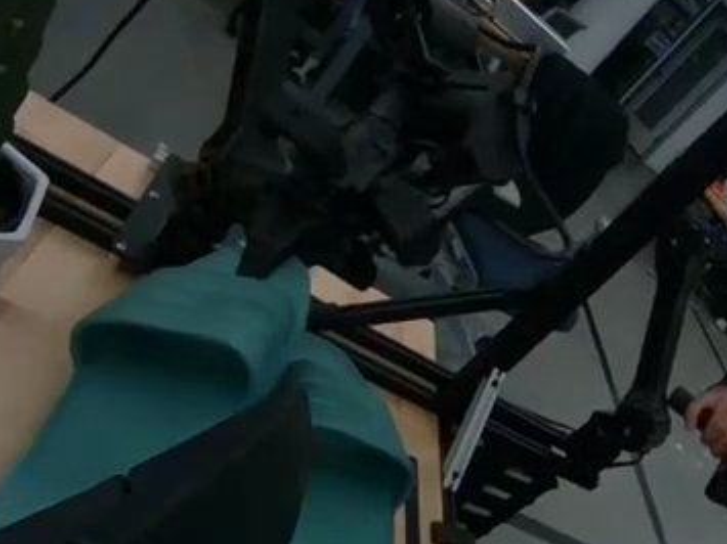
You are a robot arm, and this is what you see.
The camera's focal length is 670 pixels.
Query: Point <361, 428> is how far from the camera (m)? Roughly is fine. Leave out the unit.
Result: 0.42
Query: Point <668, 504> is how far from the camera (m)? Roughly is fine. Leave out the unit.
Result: 2.62
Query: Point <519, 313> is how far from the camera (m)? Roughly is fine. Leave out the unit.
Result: 0.76
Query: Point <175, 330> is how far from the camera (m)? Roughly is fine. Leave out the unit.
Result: 0.41
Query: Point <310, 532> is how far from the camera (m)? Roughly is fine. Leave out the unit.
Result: 0.39
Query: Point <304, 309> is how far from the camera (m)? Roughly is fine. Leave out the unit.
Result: 0.49
